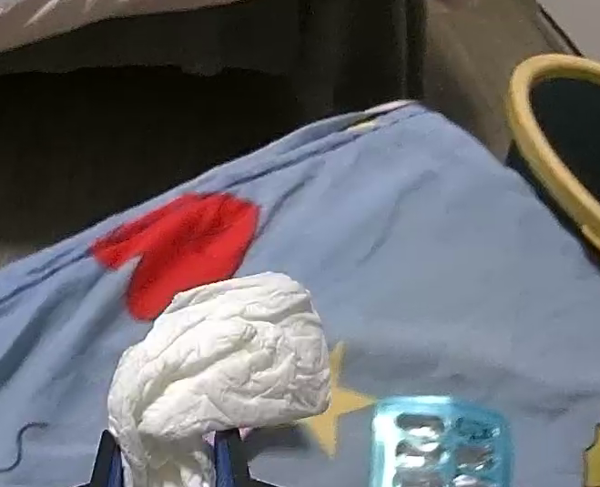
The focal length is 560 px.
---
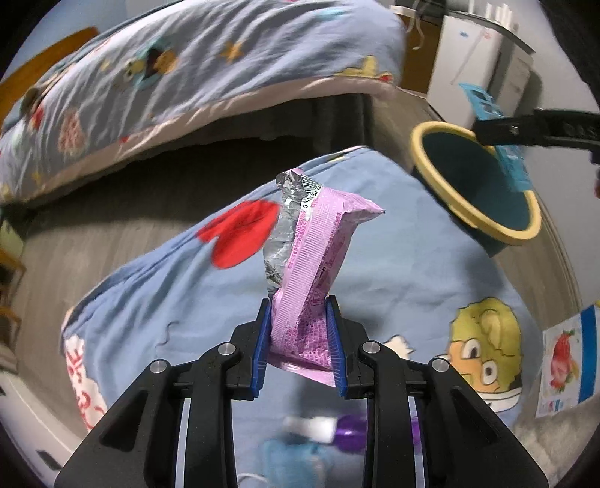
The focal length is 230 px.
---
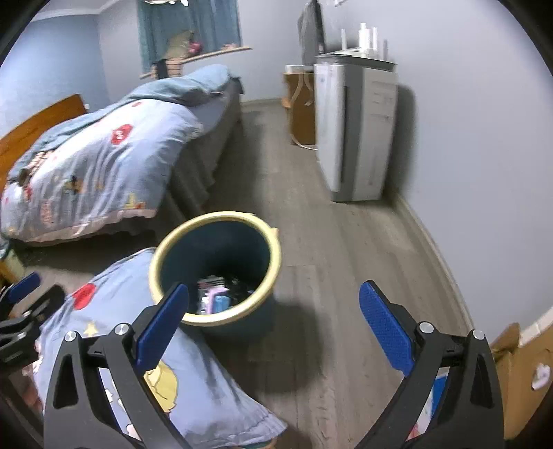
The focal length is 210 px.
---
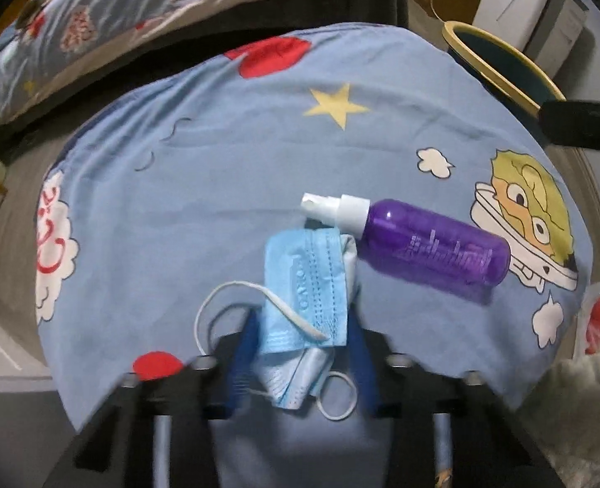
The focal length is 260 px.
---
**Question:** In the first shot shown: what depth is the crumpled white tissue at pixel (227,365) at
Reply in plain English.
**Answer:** It's about 11.1 cm away.

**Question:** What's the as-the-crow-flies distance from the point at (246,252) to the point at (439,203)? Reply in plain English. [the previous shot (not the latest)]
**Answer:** Close to 61.4 cm.

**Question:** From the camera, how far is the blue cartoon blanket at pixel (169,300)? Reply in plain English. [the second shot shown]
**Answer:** Looks like 19.3 cm.

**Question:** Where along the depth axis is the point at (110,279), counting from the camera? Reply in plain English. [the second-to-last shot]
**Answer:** It's about 38.1 cm away.

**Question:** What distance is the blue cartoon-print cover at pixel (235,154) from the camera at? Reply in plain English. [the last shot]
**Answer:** Estimated at 17.1 cm.

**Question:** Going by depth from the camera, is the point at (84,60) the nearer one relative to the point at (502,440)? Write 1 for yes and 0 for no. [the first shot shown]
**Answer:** 0

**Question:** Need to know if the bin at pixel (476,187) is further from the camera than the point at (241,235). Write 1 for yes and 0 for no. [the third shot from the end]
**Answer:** 1

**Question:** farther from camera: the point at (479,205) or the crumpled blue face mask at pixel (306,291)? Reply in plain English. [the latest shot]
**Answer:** I think the point at (479,205).

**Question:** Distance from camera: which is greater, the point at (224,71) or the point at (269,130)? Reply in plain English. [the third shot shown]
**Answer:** The farther one is the point at (269,130).

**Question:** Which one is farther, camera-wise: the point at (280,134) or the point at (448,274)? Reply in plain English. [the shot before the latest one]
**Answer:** I think the point at (280,134).

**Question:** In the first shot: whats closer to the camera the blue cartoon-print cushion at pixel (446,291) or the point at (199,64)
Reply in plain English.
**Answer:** I'd say the blue cartoon-print cushion at pixel (446,291).

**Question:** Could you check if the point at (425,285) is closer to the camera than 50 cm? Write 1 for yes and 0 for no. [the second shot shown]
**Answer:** 1

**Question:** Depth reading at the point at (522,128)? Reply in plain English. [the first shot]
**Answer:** Roughly 35.9 cm.

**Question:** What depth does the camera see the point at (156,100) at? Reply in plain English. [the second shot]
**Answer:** Around 33.4 cm.

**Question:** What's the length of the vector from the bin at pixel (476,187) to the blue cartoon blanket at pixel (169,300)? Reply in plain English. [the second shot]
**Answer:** 56.2 cm or so.

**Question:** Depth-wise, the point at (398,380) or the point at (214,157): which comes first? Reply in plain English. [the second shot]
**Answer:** The point at (398,380) is closer to the camera.

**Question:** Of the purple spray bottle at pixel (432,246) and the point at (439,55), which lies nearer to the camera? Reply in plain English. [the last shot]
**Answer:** Looks like the purple spray bottle at pixel (432,246).

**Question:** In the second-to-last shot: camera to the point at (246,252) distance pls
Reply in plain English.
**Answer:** It's 50.5 cm away.

